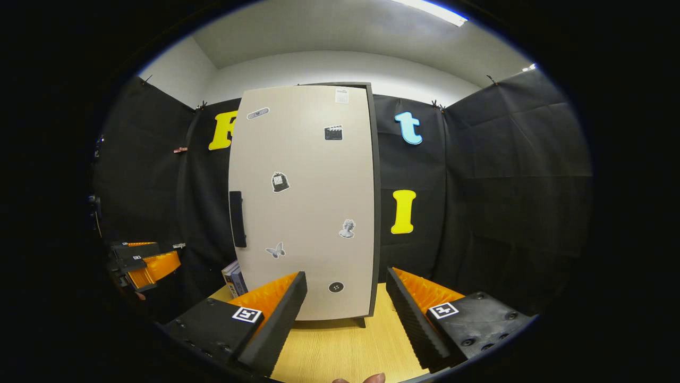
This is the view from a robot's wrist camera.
Compare pixel (292, 152) with pixel (296, 309): which one is closer to the camera?
=> pixel (296, 309)
Compare pixel (257, 180) with pixel (207, 156): which one is closer to the camera?
=> pixel (257, 180)
Compare the door seen at (308, 202) with pixel (476, 200): which one is closer to the camera?
=> door seen at (308, 202)
Compare pixel (441, 83) with pixel (461, 271): which one is closer to the camera?
=> pixel (461, 271)
